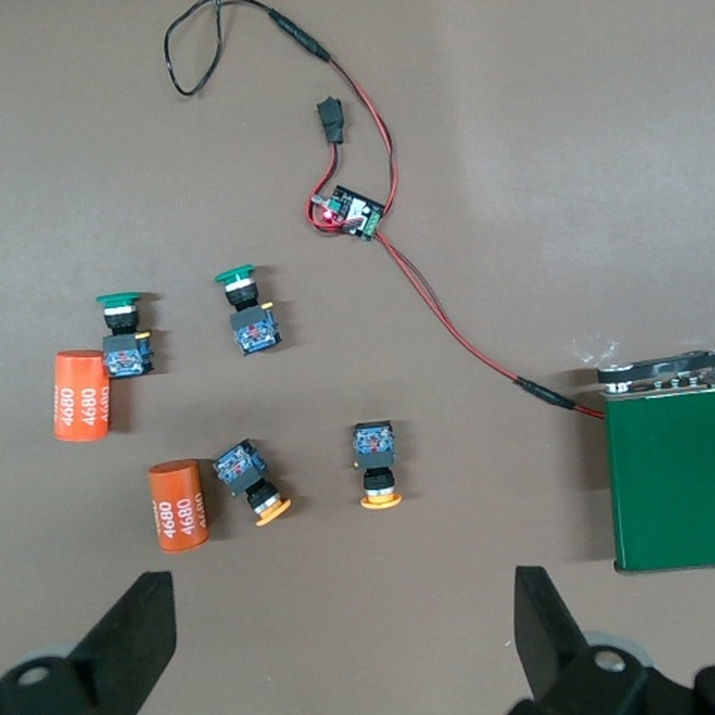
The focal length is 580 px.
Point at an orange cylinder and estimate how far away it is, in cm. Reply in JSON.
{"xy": [79, 371], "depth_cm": 52.9}
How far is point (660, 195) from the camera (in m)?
0.516
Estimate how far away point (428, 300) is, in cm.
54.1
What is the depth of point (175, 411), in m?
0.572
